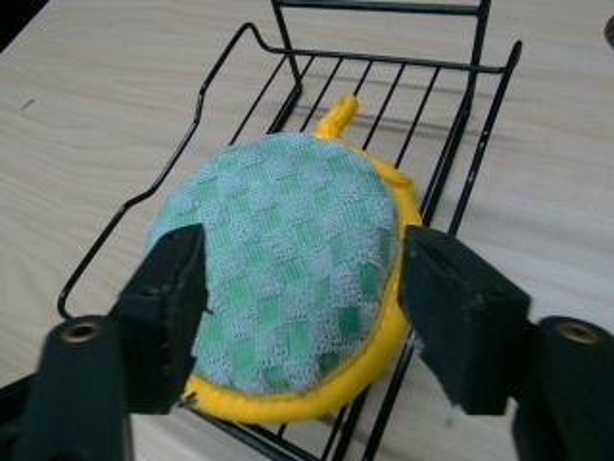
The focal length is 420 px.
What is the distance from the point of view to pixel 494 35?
262 millimetres

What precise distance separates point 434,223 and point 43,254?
0.811 feet

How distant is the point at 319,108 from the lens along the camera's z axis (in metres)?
0.27

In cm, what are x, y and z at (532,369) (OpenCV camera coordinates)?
(3.5, 2.2, 6.8)

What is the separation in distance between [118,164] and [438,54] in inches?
8.92

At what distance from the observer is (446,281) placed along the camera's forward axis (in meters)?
0.08

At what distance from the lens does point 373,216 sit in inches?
5.99

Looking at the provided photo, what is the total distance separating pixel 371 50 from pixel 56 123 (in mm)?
259

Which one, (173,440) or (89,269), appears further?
(89,269)

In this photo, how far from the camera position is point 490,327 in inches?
2.79

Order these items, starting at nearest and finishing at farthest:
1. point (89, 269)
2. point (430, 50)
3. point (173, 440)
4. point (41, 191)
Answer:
point (173, 440), point (89, 269), point (430, 50), point (41, 191)

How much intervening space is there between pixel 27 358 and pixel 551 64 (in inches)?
13.47

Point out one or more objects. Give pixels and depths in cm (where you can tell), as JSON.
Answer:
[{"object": "rack wires", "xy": [457, 123]}, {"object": "pot holder", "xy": [284, 289], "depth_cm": 14.2}]

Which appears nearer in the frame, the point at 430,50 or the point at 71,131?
the point at 430,50

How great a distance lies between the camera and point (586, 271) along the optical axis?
18.7 centimetres

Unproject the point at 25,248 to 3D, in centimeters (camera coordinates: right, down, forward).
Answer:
(-19.5, 1.3, 27.2)

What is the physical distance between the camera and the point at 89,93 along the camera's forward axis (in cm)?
34.0

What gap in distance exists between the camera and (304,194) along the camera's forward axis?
0.16 meters
